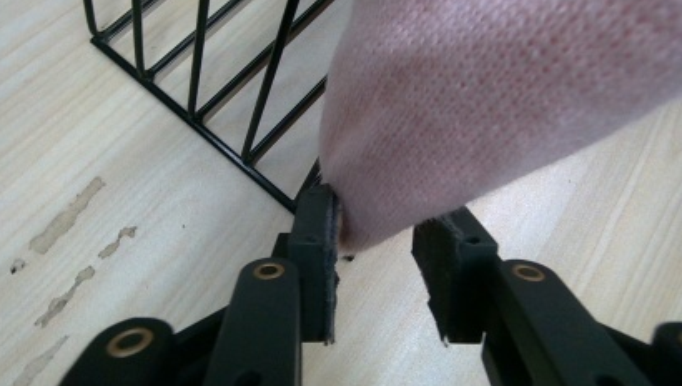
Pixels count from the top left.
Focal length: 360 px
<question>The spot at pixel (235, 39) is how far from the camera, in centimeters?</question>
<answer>around 18.6 cm</answer>
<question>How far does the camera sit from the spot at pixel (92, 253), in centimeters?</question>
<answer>around 15.6 cm</answer>
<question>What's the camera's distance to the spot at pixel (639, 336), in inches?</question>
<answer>around 6.8 in</answer>
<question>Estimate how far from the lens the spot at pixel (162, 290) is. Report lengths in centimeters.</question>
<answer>around 15.5 cm</answer>
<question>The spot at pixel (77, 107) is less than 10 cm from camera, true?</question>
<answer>no</answer>
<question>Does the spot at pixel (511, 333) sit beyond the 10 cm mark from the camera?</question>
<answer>no</answer>
